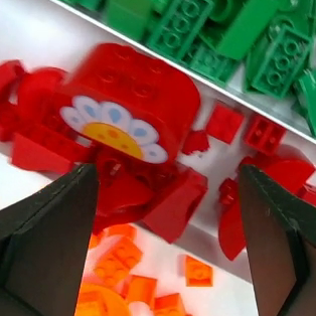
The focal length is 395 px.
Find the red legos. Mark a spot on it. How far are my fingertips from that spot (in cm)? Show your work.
Where the fingertips would meet: at (164, 172), depth ≈ 14.9 cm
Red legos: at (122, 97), depth ≈ 16.6 cm
Ahead = object depth − fingertip depth = 16.6 − 14.9 = 1.7 cm
Right of the fingertips ≈ -1.8 cm
Down from the fingertips ≈ -2.9 cm
Straight-line distance = √(ahead² + right² + down²) = √(1.7² + (-1.8)² + (-2.9)²) = 3.8 cm
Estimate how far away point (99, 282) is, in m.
0.229
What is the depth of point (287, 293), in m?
0.079
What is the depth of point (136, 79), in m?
0.171
